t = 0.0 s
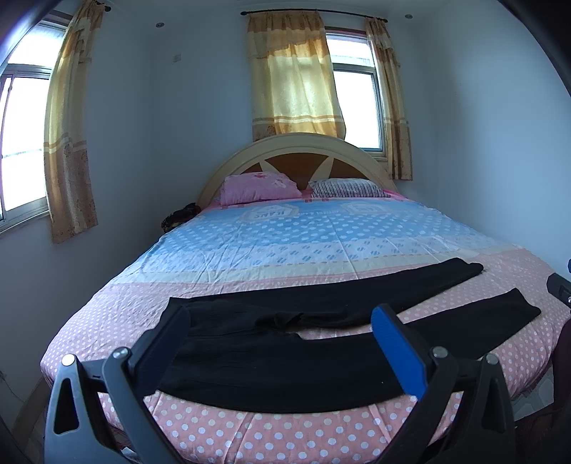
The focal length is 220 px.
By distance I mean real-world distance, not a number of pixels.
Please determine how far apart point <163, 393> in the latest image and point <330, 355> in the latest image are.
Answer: roughly 26.5 centimetres
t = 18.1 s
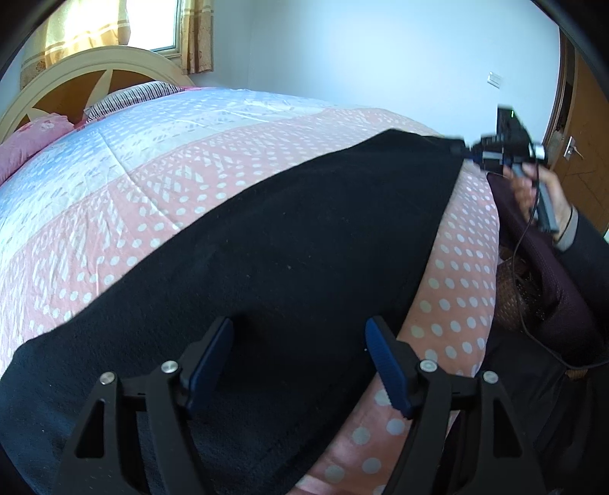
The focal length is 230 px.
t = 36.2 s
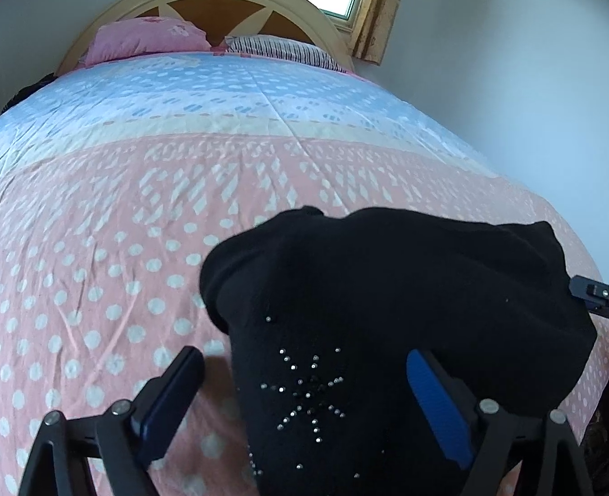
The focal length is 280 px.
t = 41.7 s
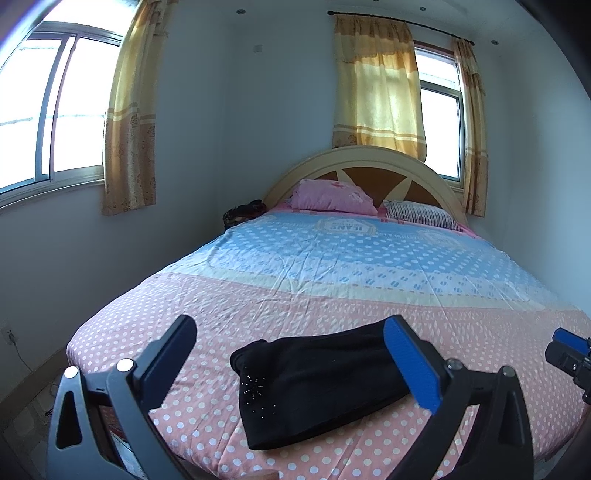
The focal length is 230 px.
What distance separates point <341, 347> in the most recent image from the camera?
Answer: The camera is 32.0 centimetres from point <341, 347> in the most recent image.
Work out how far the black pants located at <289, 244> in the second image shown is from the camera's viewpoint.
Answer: I'd estimate 15.7 centimetres.
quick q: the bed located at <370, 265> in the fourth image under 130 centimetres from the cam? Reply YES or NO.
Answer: YES
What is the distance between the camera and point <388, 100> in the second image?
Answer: 111.5 centimetres, roughly.
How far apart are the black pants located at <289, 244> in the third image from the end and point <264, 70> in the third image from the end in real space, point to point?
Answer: Roughly 222.5 centimetres in a straight line.
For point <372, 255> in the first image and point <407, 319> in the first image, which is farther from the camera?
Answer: Point <372, 255> in the first image is the farther one.
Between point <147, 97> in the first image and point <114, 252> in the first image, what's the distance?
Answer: Just about 160.3 centimetres.
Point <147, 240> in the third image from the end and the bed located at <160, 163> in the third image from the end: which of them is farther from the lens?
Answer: The bed located at <160, 163> in the third image from the end is farther.
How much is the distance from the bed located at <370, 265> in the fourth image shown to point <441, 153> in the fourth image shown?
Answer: Close to 181.4 centimetres.
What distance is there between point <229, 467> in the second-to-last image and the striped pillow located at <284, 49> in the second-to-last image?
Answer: Close to 156.7 centimetres.
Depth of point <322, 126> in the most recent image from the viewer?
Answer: Roughly 177.2 centimetres from the viewpoint.
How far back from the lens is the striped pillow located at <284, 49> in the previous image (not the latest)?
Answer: 116.7 centimetres from the camera.
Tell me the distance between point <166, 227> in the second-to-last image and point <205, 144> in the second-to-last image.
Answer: About 13.7 centimetres apart.
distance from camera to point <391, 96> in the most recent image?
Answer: Roughly 150.7 centimetres from the viewpoint.
